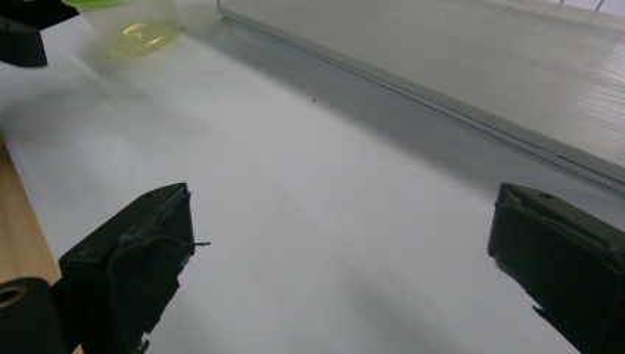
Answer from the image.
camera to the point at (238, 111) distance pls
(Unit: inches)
around 10.0 in
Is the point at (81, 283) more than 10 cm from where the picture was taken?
no
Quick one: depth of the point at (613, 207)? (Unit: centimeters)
around 16.8 cm
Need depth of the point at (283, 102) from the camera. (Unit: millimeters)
around 252 mm
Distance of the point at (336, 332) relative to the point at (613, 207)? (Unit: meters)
around 0.159 m
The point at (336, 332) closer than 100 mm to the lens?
no
